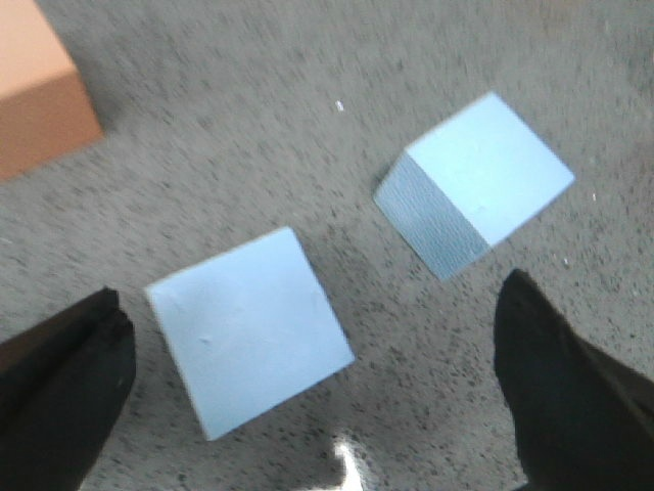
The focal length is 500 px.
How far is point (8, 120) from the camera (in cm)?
21.8
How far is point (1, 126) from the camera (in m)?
0.219
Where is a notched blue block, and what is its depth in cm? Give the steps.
Location: (480, 174)
Endpoints: (402, 234), (533, 133)
Span in the image = sqrt((533 - 402)^2 + (234 - 133)^2) = 165 px
Real span ≈ 8.1 cm
Depth = focal length * real span / span in the image = 500 * 8.1 / 165 = 24.5 cm
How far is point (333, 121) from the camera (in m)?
0.296
